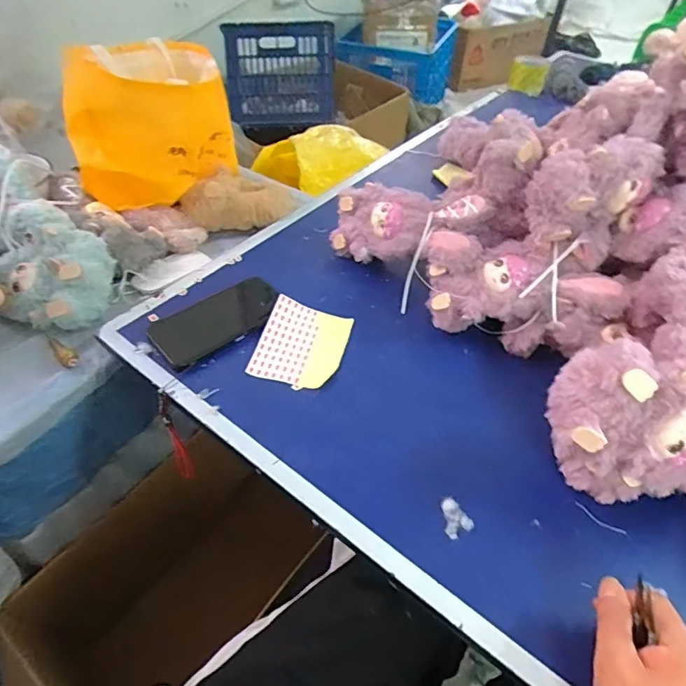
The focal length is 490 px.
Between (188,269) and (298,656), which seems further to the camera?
(188,269)

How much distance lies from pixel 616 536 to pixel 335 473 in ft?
0.86

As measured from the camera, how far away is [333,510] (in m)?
0.46

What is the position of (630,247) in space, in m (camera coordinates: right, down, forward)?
(0.321, -0.107, 0.551)

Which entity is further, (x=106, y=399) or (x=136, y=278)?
(x=136, y=278)

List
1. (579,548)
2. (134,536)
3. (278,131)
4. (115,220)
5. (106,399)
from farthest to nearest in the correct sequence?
1. (278,131)
2. (134,536)
3. (115,220)
4. (106,399)
5. (579,548)

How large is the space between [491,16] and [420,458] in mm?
2661

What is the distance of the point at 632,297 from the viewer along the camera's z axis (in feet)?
1.78

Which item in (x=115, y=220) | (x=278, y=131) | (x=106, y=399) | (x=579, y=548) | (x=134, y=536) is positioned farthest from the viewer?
(x=278, y=131)

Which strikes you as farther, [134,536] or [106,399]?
[134,536]

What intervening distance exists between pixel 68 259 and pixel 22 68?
1.494 feet

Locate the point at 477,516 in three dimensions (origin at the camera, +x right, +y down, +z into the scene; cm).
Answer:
(12.5, 16.2, 46.1)

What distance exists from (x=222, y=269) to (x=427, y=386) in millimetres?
317

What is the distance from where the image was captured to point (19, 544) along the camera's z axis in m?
0.60

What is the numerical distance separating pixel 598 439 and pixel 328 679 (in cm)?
32.2

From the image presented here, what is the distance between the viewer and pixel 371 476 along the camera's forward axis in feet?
1.58

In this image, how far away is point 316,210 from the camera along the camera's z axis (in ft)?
2.57

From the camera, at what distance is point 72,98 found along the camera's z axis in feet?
1.96

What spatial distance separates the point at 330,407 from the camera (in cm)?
53.9

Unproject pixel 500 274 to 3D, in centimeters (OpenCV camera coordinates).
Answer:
(18.6, -8.1, 58.2)

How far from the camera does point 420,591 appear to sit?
0.42 meters

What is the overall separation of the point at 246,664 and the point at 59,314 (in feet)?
1.41

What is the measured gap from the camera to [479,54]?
2405 mm
